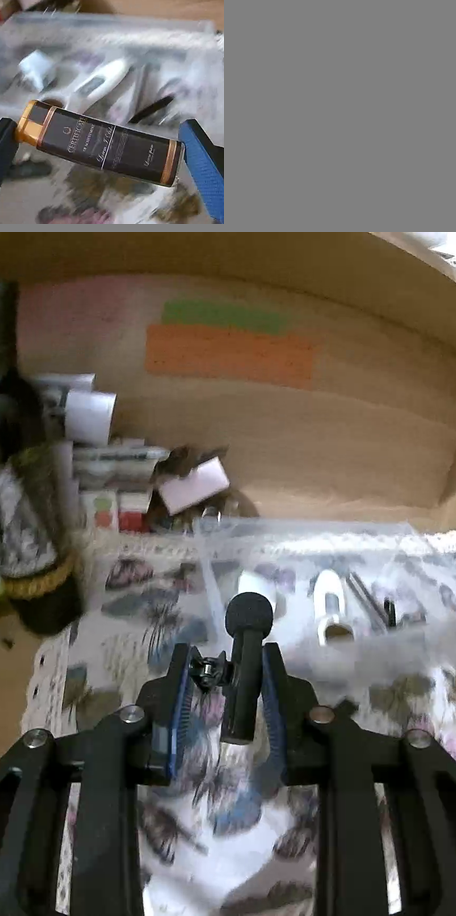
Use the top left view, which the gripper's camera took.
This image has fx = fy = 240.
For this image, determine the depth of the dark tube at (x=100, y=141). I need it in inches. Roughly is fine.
4 in

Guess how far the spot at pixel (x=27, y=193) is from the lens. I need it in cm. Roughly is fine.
21 cm

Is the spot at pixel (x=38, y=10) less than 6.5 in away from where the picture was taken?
No

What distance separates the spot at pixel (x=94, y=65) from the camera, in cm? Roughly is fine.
32 cm

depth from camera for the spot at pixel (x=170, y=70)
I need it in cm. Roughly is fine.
31 cm

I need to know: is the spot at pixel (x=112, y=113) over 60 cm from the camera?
No

